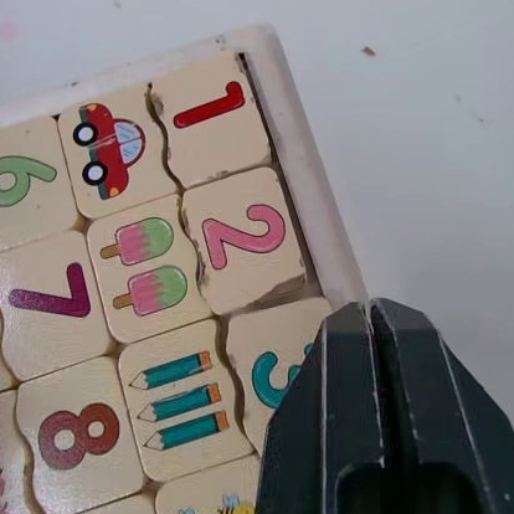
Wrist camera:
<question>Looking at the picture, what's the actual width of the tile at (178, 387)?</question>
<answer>1.1 inches.</answer>
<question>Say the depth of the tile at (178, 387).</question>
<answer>4.9 inches.</answer>
